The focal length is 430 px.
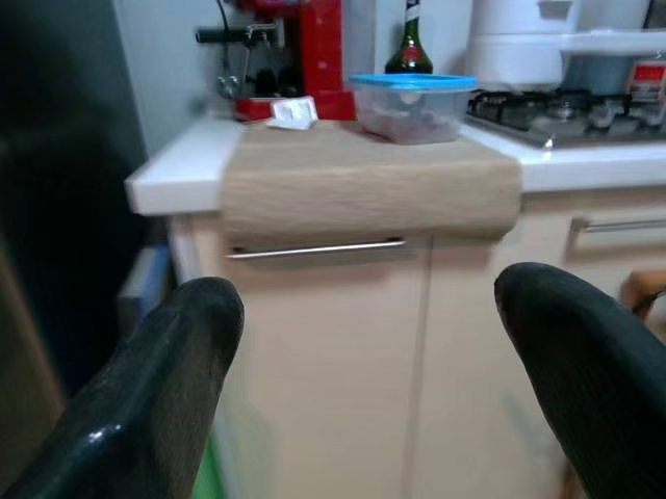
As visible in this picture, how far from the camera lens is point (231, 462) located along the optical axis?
0.662 metres

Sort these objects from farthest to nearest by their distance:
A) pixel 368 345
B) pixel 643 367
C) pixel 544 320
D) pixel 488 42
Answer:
1. pixel 488 42
2. pixel 368 345
3. pixel 544 320
4. pixel 643 367

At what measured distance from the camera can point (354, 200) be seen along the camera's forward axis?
45.5 cm

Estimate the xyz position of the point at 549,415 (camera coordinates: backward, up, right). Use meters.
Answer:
(-0.081, -0.032, 0.041)

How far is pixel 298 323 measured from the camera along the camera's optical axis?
55.4 cm

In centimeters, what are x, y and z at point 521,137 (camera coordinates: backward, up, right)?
(-58.5, 15.7, 26.1)

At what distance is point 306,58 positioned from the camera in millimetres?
720

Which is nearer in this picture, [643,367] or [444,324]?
[643,367]

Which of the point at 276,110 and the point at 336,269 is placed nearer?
the point at 336,269

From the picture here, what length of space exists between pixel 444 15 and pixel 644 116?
1.633 feet

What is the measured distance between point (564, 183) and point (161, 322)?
1.749ft

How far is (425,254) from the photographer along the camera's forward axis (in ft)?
1.757

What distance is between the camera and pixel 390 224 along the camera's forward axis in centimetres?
46.9

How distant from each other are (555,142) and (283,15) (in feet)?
1.558

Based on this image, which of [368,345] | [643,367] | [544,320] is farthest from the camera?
[368,345]

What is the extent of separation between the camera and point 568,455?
0.076 meters

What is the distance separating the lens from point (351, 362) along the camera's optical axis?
59.9 centimetres

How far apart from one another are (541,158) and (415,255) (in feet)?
0.623

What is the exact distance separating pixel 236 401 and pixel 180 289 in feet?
1.853

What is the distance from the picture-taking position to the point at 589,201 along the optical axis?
534 mm

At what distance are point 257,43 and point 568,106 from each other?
54.1 centimetres

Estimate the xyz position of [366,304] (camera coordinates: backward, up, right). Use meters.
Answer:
(-0.557, -0.071, 0.043)

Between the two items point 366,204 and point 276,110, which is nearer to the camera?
point 366,204
